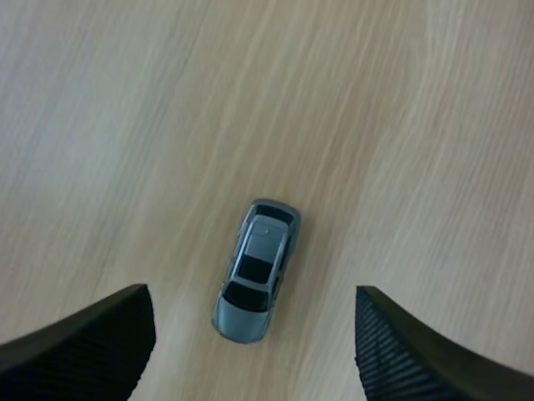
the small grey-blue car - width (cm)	2.5
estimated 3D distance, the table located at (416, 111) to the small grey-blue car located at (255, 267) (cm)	11.5
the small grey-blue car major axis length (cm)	6.7
